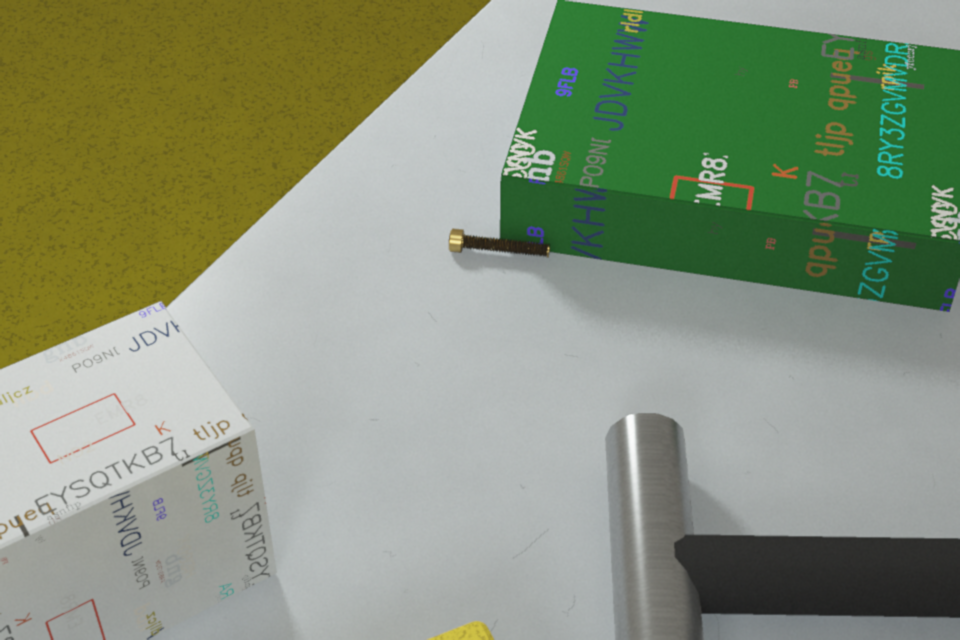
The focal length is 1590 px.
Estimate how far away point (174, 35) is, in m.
2.124
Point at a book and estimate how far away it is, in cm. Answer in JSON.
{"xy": [741, 154], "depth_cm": 60.6}
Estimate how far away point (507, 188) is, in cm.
60.1
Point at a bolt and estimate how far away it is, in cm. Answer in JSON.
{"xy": [494, 244], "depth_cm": 61.4}
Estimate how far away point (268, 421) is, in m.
0.559
